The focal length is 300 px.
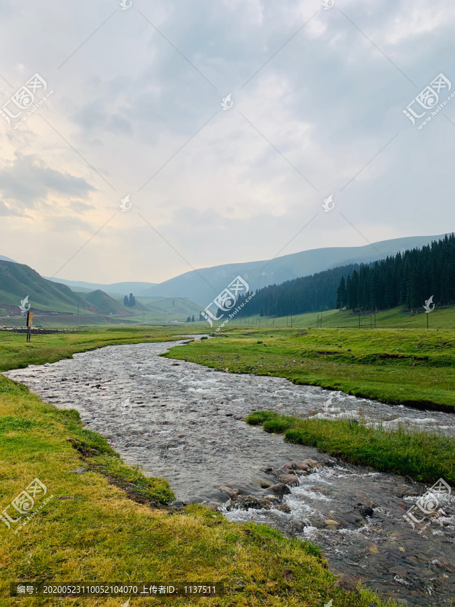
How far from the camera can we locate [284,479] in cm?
1159

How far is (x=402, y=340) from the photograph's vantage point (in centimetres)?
5128

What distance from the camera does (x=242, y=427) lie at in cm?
1767

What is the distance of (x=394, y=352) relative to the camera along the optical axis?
43250 mm

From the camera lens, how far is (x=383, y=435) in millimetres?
15336

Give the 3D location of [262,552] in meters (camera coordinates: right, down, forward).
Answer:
(0.82, 5.81, 7.07)

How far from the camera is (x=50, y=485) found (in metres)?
9.20

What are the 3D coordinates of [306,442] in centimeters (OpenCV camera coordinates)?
(404, 713, 1547)

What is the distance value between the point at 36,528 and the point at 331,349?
50537mm

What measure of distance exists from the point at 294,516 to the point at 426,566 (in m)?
3.40

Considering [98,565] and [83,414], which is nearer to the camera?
[98,565]

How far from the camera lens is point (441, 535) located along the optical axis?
854 centimetres

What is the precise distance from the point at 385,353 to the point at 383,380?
14826 mm

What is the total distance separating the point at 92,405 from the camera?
2167cm

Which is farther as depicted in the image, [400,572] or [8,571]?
[400,572]

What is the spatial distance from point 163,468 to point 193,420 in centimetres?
642

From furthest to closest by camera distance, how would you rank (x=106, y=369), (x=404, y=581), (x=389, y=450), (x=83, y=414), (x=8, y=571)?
(x=106, y=369) > (x=83, y=414) > (x=389, y=450) > (x=404, y=581) > (x=8, y=571)

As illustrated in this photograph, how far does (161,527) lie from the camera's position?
7.68 metres

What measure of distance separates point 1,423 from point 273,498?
41.2ft

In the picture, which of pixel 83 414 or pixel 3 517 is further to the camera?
pixel 83 414

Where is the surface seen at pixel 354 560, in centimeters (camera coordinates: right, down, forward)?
(315, 634, 746)

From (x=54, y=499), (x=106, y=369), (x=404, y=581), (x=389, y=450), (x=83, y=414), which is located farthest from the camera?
(x=106, y=369)

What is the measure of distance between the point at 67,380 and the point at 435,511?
30978 millimetres
